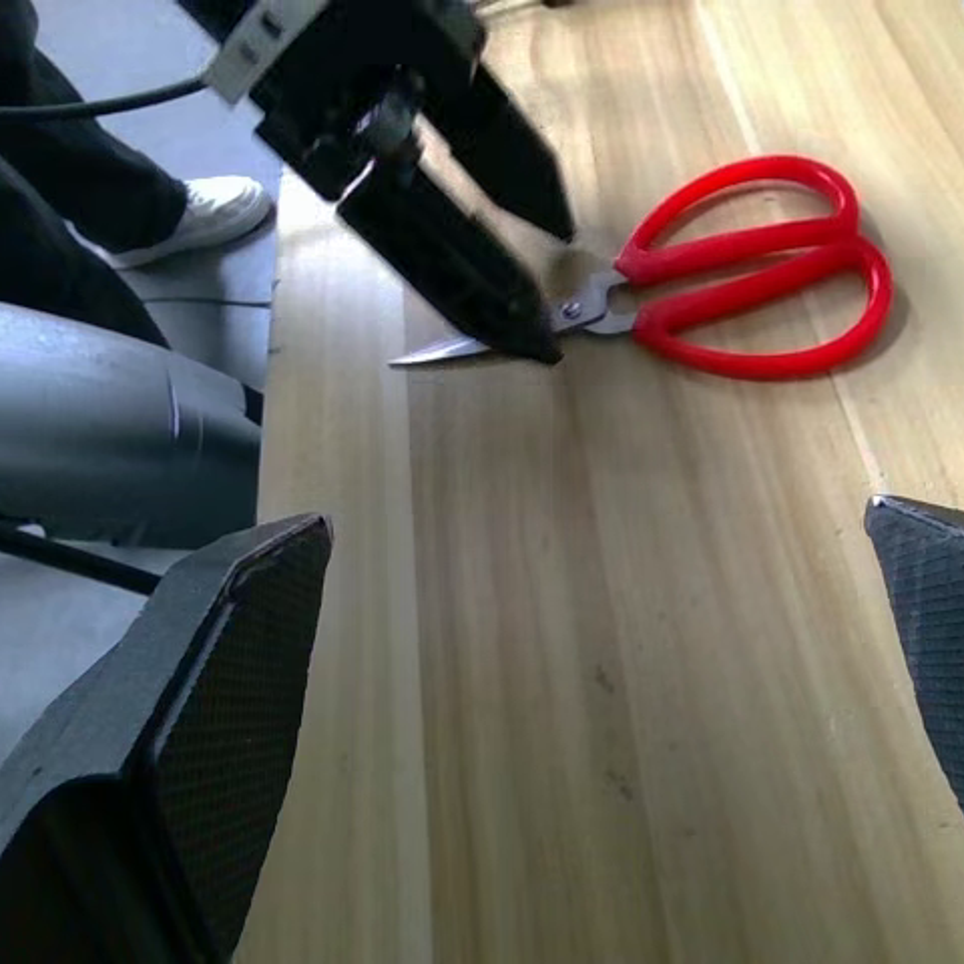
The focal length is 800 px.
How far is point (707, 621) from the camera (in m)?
0.218
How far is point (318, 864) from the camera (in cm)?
20.7
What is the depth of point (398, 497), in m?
0.255
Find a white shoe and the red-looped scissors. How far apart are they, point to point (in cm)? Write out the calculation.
White shoe: pixel (225, 209), depth ≈ 131.4 cm
Red-looped scissors: pixel (828, 246), depth ≈ 26.0 cm
Offset in the image plane ≈ 70.9 cm
Depth offset = 131.4 - 26.0 = 105.4 cm
Distance = sqrt(offset in the image plane^2 + depth offset^2) = sqrt(70.9^2 + 105.4^2) = 127.0 cm
